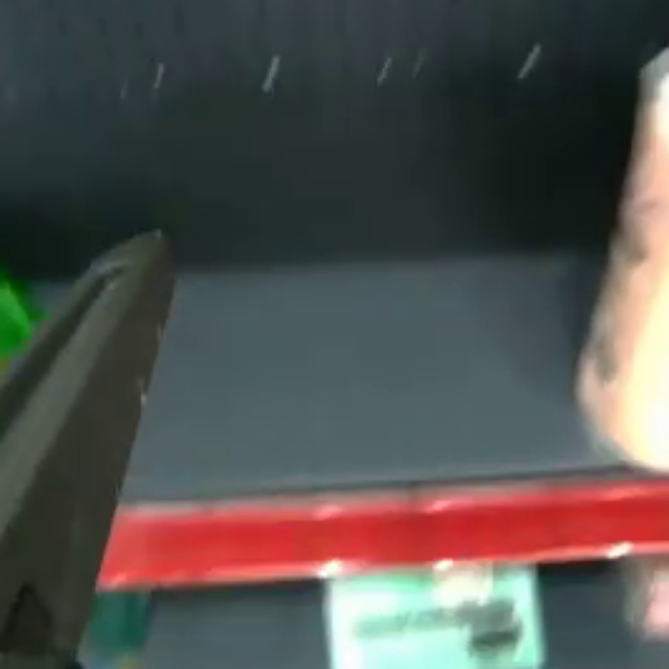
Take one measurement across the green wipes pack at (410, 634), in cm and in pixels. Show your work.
Physical size ≈ 16.9 cm
Endpoints: (330, 643), (540, 620)
Size in pixels = √((540 - 330)² + (643 - 620)²) = 211 px
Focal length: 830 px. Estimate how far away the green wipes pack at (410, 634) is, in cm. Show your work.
Distance from the camera = focal length · physical size / size in pixels = 830 · 16.9 / 211 = 66.5 cm
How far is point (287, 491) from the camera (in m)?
0.365
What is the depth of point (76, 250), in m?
0.454
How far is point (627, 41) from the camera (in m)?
0.503
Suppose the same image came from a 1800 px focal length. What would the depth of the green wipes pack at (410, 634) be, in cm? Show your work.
Distance from the camera = focal length · physical size / size in pixels = 1800 · 16.9 / 211 = 144.2 cm
